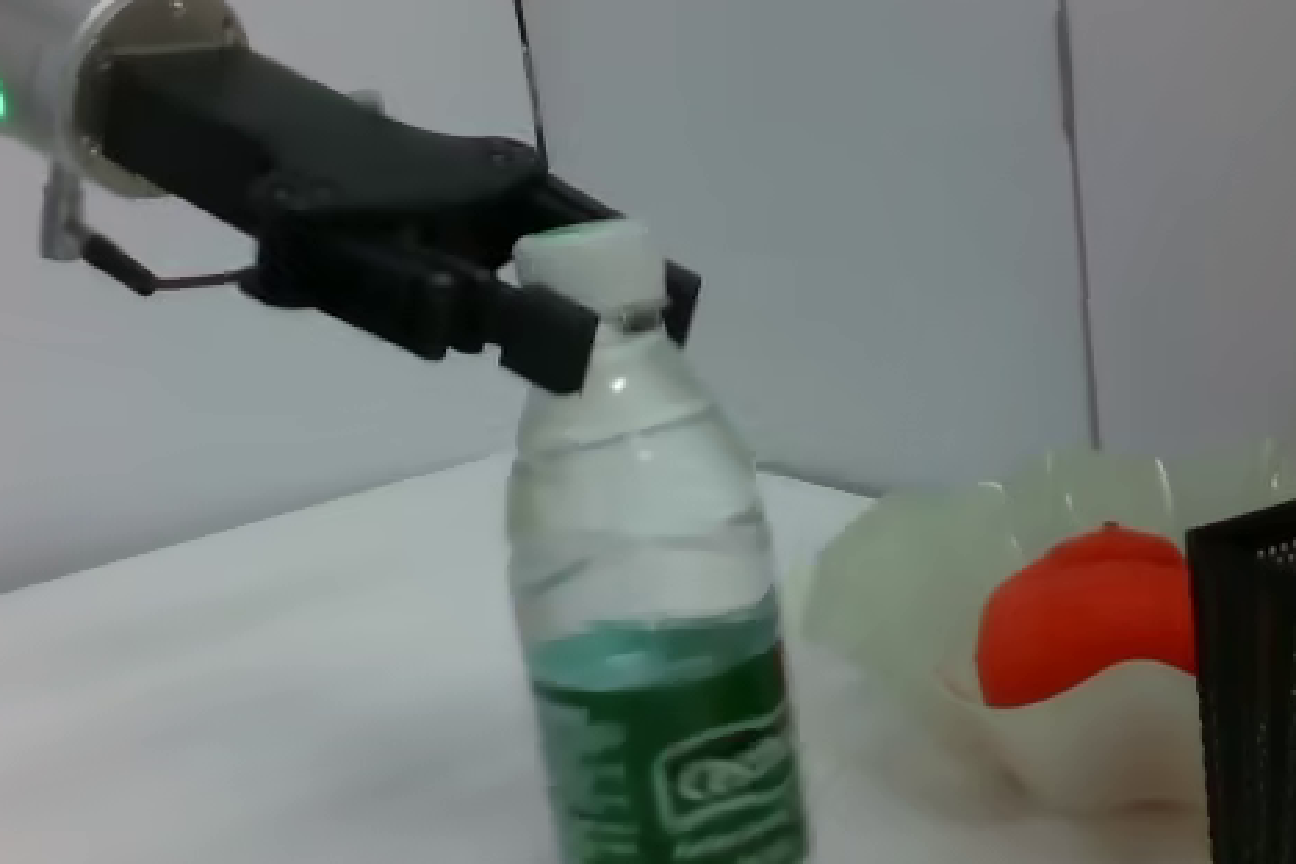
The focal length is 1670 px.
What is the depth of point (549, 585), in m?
0.373
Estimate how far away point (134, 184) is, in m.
0.426
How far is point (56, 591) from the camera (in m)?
0.846
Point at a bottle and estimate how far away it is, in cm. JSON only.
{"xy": [646, 599], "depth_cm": 36.6}
